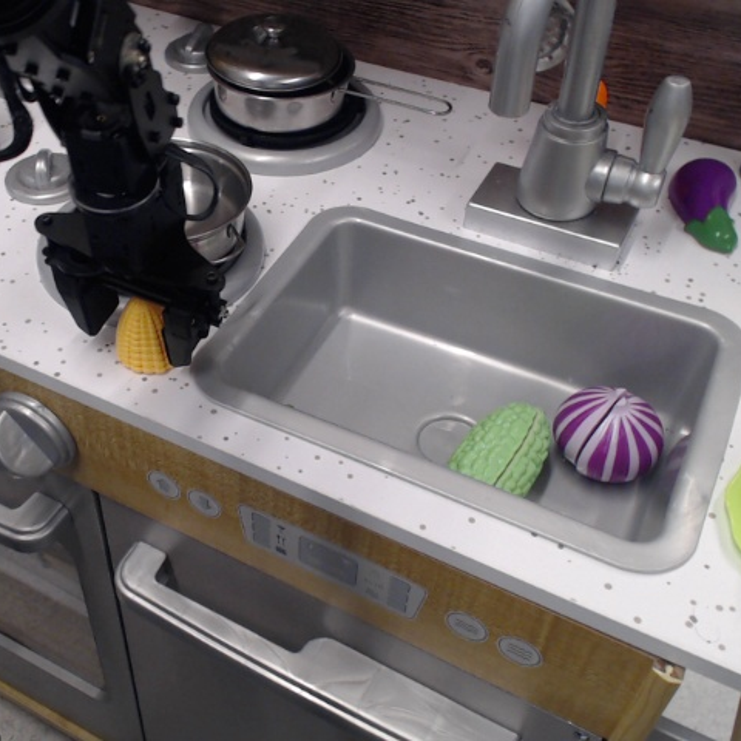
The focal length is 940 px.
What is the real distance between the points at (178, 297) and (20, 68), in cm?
14.3
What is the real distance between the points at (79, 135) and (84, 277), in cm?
10.3
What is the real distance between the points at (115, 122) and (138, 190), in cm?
3.3
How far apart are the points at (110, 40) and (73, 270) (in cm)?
15.3
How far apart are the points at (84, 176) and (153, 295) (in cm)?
7.8
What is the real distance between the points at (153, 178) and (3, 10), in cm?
14.1
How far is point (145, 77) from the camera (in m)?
0.365
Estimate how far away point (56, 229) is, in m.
0.459
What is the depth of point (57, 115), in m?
0.390
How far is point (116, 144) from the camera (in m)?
0.381
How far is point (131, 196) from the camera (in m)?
0.404
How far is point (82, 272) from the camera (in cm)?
46.9
